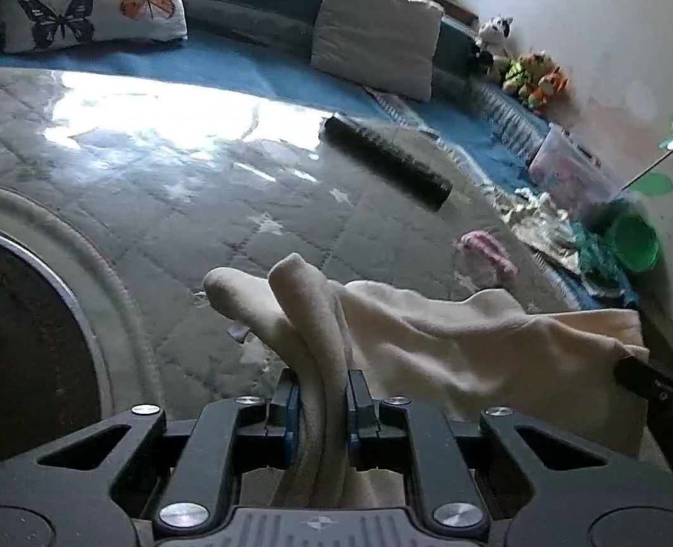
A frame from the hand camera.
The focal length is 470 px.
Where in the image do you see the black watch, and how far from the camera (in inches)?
I can't spot any black watch.
